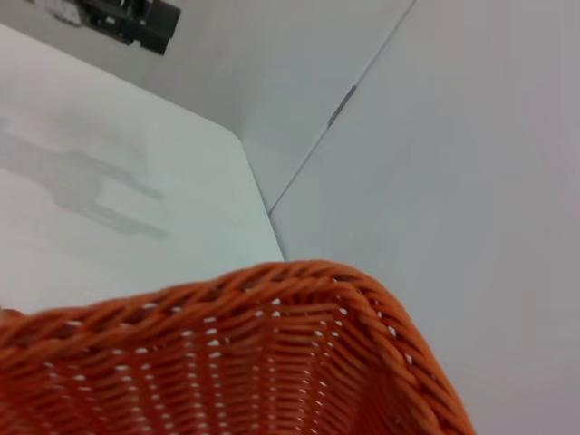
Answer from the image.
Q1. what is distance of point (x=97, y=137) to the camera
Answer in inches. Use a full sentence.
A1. Point (x=97, y=137) sits 19.9 inches from the camera.

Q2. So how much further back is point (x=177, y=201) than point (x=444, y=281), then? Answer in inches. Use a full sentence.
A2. Along the viewing axis, point (x=177, y=201) lies beyond point (x=444, y=281) by 5.6 inches.

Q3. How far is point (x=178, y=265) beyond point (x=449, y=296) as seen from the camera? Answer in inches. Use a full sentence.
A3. The camera's distance to point (x=178, y=265) is greater than its distance to point (x=449, y=296) by 3.2 inches.

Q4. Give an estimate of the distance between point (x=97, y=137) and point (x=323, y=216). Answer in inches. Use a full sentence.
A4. In the real scene, point (x=97, y=137) and point (x=323, y=216) are separated by 8.6 inches, point to point.

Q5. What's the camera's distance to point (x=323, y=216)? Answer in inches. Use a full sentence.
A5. The range from the camera to point (x=323, y=216) is 19.7 inches.

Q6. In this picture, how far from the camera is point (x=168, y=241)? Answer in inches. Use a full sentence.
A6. Point (x=168, y=241) sits 17.5 inches from the camera.

